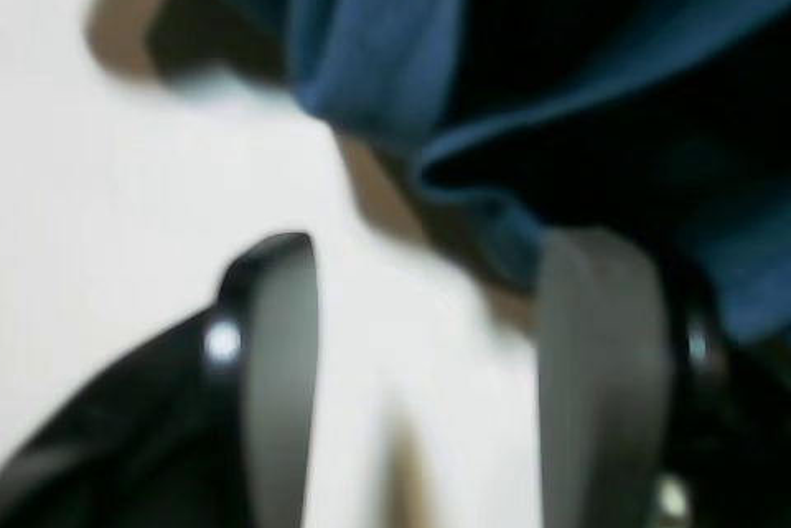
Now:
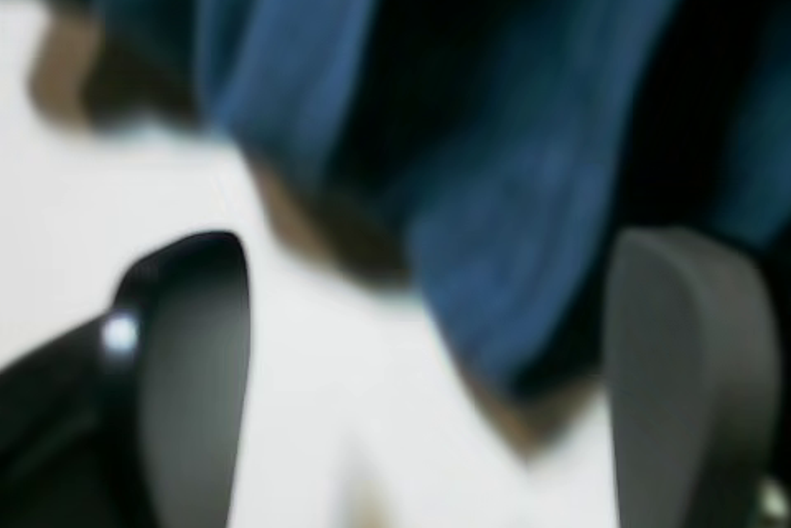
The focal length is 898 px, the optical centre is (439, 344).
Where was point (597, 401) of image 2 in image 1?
hidden
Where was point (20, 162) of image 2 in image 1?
[82, 112]
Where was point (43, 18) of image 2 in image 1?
out of view
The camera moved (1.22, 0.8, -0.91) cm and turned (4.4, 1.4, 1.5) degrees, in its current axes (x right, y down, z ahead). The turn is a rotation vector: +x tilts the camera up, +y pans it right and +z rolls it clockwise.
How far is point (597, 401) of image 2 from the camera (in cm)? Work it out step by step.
Match in image 1: hidden, so can't triangulate
Depth ≈ 14.0 cm
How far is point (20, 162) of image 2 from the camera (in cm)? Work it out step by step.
Match in image 1: (82, 112)
Lens distortion: small
Corrected for the turn = (82, 112) rotated by (-4.4, -1.4, -1.5) degrees = (57, 192)
Parallax in x = 57 − 20 = 37 px
Pixels from centre = 57 − 439 = -382 px
Depth = (focal length × move right − pixels from centre × move ahead) ÷ parallax = (898 × 1.22 − (-382) × (-0.91)) ÷ 37 = (1095.56 − 347.62) ÷ 37 = 747.94 ÷ 37 = 20.2 cm
